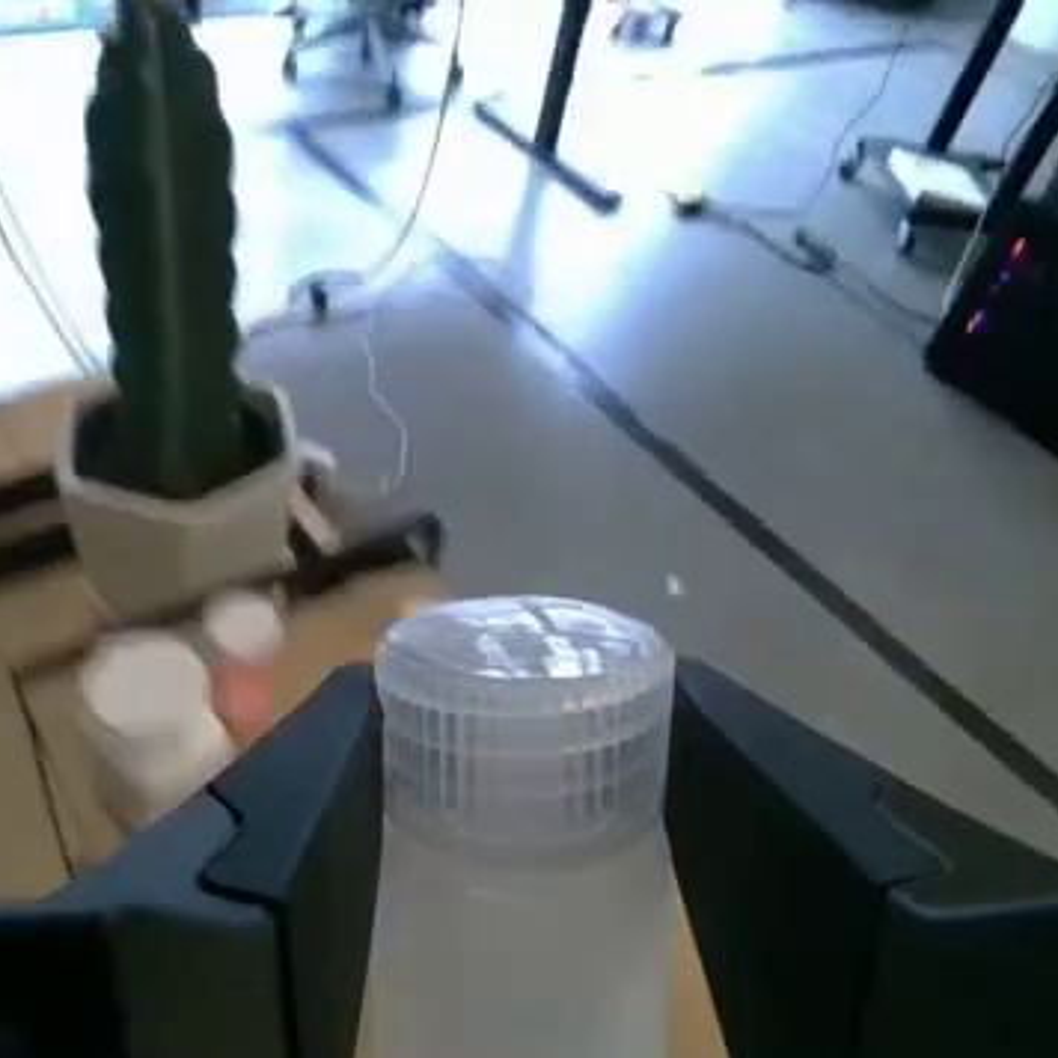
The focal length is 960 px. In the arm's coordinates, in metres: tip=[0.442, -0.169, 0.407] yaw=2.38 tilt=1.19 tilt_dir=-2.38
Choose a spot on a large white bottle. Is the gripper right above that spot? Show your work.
Large white bottle: pixel (524, 682)
Going straight down, the gripper lands at: (526, 701)
Offset right in the image ≈ -0.004 m
Offset up in the image ≈ -0.008 m
Image right, in the arm's axes = (cos(yaw), sin(yaw)) = (cos(2.38), sin(2.38)) = (-0.724, 0.690)
Image up, in the arm's axes = (-sin(yaw), cos(yaw)) = (-0.690, -0.724)
Move = offset right · image right + offset up · image up = -0.004 · (-0.724, 0.690) + (-0.008) · (-0.690, -0.724) = (0.008, 0.003) m
Goal = tip + move = (0.442, -0.169) + (0.008, 0.003) = (0.450, -0.166) m
Distance to move = √(0.008² + 0.003²) = 0.009 m
Lined up (within 0.02 m)? 0.009 < 0.02, so yes
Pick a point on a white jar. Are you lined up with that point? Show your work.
White jar: pixel (150, 723)
Going straight down, the gripper lands at: (526, 701)
Offset right in the image ≈ -0.081 m
Offset up in the image ≈ 0.117 m, after correcting for the viewing angle (in raw pixels, the point is below the landing spot)
Image right, in the arm's axes = (cos(yaw), sin(yaw)) = (cos(2.38), sin(2.38)) = (-0.724, 0.690)
Image up, in the arm's axes = (-sin(yaw), cos(yaw)) = (-0.690, -0.724)
Move = offset right · image right + offset up · image up = -0.081 · (-0.724, 0.690) + 0.117 · (-0.690, -0.724) = (-0.022, -0.141) m
Goal = tip + move = (0.442, -0.169) + (-0.022, -0.141) = (0.420, -0.310) m
Distance to move = √((-0.022)² + (-0.141)²) = 0.143 m
Lined up (within 0.02 m)? 0.143 ≥ 0.02, so no
